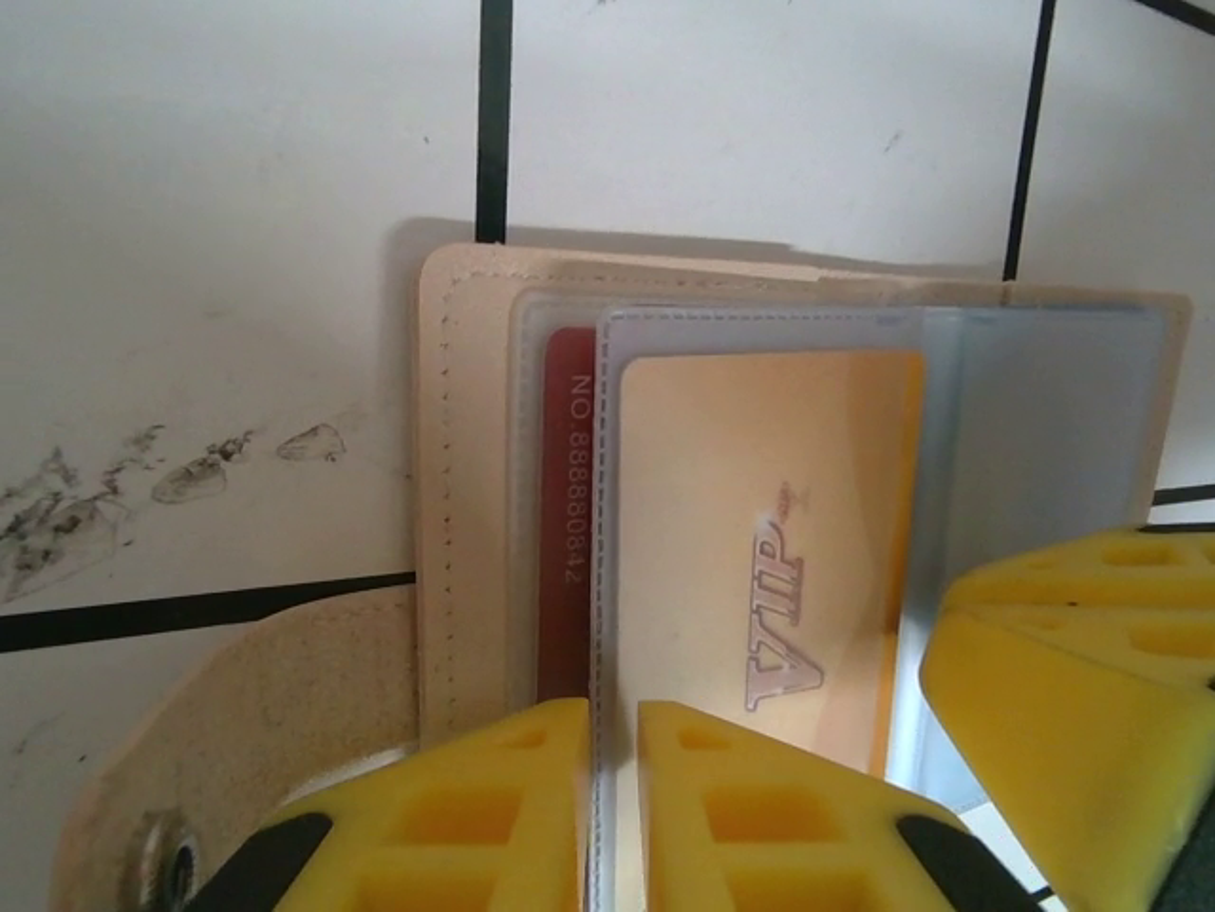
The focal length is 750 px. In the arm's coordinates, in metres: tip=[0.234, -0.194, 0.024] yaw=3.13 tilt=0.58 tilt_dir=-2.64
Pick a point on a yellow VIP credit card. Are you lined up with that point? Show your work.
Yellow VIP credit card: at (769, 531)
Going straight down, the gripper lands at: (595, 715)
Offset right in the image ~ 0.029 m
Offset up in the image ~ 0.021 m
Image right, in the arm's axes = (cos(yaw), sin(yaw)) = (cos(3.13), sin(3.13)) = (-1.000, 0.012)
Image up, in the arm's axes = (-sin(yaw), cos(yaw)) = (-0.012, -1.000)
Move = offset right * image right + offset up * image up = 0.029 * (-1.000, 0.012) + 0.021 * (-0.012, -1.000) = (-0.029, -0.021) m
New position = tip + move = (0.234, -0.194) + (-0.029, -0.021) = (0.205, -0.215) m
Length of the move = sqrt((-0.029)**2 + (-0.021)**2) = 0.036 m
Lined up (within 0.02 m)? 0.036 >= 0.02, so no
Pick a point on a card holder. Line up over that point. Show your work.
Card holder: at (466, 475)
Going straight down, the gripper lands at: (595, 715)
Offset right in the image ~ -0.014 m
Offset up in the image ~ 0.033 m
Image right, in the arm's axes = (cos(yaw), sin(yaw)) = (cos(3.13), sin(3.13)) = (-1.000, 0.012)
Image up, in the arm's axes = (-sin(yaw), cos(yaw)) = (-0.012, -1.000)
Move = offset right * image right + offset up * image up = -0.014 * (-1.000, 0.012) + 0.033 * (-0.012, -1.000) = (0.014, -0.033) m
New position = tip + move = (0.234, -0.194) + (0.014, -0.033) = (0.248, -0.227) m
Length of the move = sqrt(0.014**2 + (-0.033)**2) = 0.036 m
Lined up before the move (within 0.02 m)? 0.036 >= 0.02, so no
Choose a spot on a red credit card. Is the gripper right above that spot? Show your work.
Red credit card: at (566, 513)
Going straight down, the gripper lands at: (595, 715)
Offset right in the image ~ -0.002 m
Offset up in the image ~ 0.027 m
Image right, in the arm's axes = (cos(yaw), sin(yaw)) = (cos(3.13), sin(3.13)) = (-1.000, 0.012)
Image up, in the arm's axes = (-sin(yaw), cos(yaw)) = (-0.012, -1.000)
Move = offset right * image right + offset up * image up = -0.002 * (-1.000, 0.012) + 0.027 * (-0.012, -1.000) = (0.002, -0.027) m
New position = tip + move = (0.234, -0.194) + (0.002, -0.027) = (0.236, -0.221) m
Length of the move = sqrt(0.002**2 + (-0.027)**2) = 0.027 m
Lined up (within 0.02 m)? 0.027 >= 0.02, so no
